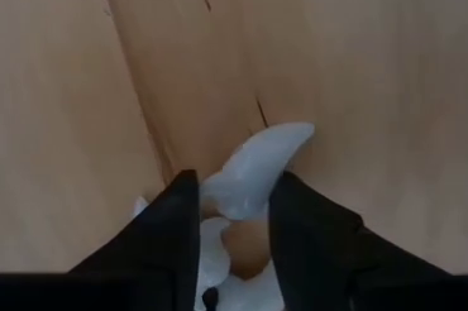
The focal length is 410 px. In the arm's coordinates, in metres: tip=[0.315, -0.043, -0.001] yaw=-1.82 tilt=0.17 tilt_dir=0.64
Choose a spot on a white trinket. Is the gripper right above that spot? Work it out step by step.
White trinket: pixel (254, 164)
Spot straight below the gripper: (243, 194)
Gap right in the image ≈ 0.003 m
Gap up in the image ≈ 0.008 m
Image right, in the arm's axes = (cos(yaw), sin(yaw)) = (cos(-1.82), sin(-1.82)) = (-0.247, -0.969)
Image up, in the arm's axes = (-sin(yaw), cos(yaw)) = (0.969, -0.247)
Move = gap right * image right + gap up * image up = 0.003 * (-0.247, -0.969) + 0.008 * (0.969, -0.247) = (0.007, -0.005) m
New position = tip + move = (0.315, -0.043) + (0.007, -0.005) = (0.322, -0.048) m
Distance to move = sqrt(0.007^2 + (-0.005)^2) = 0.009 m
Lined up (within 0.02 m)? 0.009 < 0.02, so yes
